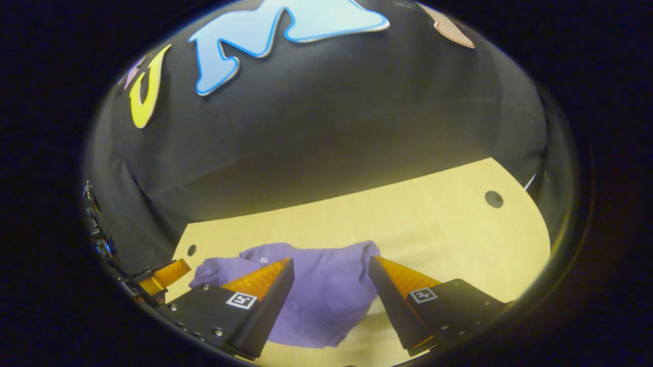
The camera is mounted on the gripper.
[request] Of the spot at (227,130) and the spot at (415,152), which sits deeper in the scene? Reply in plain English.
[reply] Of the spot at (227,130) and the spot at (415,152), the more remote from the camera is the spot at (415,152).
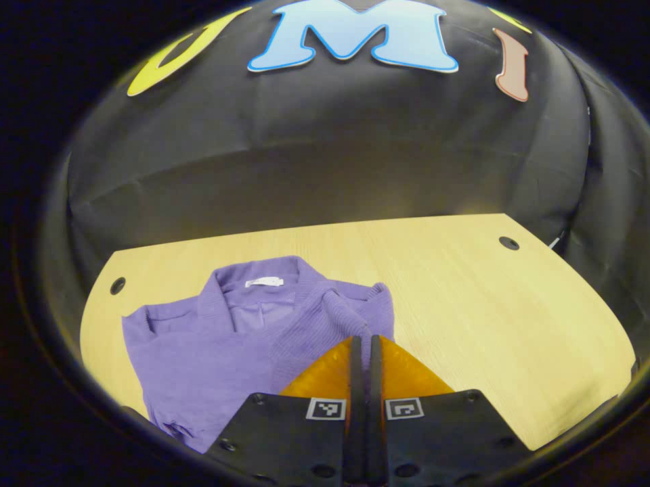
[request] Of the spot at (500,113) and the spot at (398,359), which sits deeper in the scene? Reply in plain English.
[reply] Of the spot at (500,113) and the spot at (398,359), the more remote from the camera is the spot at (500,113).
